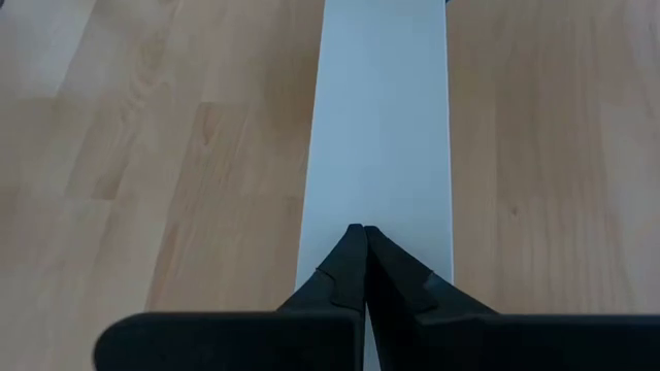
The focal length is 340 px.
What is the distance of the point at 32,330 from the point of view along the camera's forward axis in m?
0.20

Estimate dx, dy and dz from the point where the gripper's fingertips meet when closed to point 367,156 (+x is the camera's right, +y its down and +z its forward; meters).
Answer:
(0.000, -0.030, 0.007)

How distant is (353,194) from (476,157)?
8.6 cm

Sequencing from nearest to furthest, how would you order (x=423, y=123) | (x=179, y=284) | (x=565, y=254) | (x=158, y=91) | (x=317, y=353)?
(x=317, y=353)
(x=423, y=123)
(x=565, y=254)
(x=179, y=284)
(x=158, y=91)

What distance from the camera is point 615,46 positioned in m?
0.17

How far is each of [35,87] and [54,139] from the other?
2.14 inches

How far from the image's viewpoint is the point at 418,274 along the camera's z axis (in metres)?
0.07

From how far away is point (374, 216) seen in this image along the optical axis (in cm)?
10.9

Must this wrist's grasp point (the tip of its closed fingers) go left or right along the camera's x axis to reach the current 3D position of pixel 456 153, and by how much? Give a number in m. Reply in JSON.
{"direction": "right", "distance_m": 0.050}

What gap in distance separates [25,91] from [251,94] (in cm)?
18.9

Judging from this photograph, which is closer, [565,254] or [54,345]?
[565,254]

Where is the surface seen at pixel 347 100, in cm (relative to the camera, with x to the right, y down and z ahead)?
(0.4, -3.2, 12.3)

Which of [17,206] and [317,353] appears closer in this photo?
[317,353]

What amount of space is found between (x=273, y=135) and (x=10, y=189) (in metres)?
0.20

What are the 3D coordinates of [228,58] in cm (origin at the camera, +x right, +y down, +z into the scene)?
(-7.2, -8.6, 22.2)

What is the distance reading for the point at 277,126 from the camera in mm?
199

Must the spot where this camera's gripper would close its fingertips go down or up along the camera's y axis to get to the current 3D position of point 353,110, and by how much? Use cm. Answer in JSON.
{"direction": "up", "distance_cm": 4.7}

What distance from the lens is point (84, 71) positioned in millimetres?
244

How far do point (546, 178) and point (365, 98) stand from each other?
0.323 feet

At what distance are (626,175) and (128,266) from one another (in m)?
0.26

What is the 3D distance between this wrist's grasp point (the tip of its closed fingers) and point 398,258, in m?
0.03

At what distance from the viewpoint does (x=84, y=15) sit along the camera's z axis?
257mm

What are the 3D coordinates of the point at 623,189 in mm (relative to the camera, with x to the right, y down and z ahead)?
(128, 0, 148)

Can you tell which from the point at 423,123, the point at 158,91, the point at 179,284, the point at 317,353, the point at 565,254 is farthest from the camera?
the point at 158,91

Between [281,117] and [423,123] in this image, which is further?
[281,117]

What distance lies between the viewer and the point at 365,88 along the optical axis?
0.404 ft

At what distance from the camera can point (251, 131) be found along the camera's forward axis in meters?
0.20
